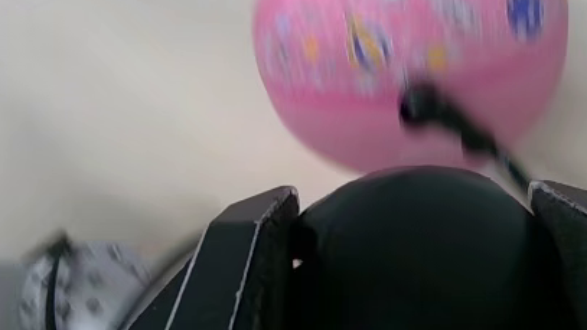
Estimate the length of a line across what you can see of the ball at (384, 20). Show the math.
Actual size ≈ 17.3 cm
Edge pixels: (255, 28), (567, 10)
Size in the image = √((567 - 255)² + (28 - 10)²) = 313 px
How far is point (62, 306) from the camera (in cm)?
25.1
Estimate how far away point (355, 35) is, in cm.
27.3
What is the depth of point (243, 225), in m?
0.076
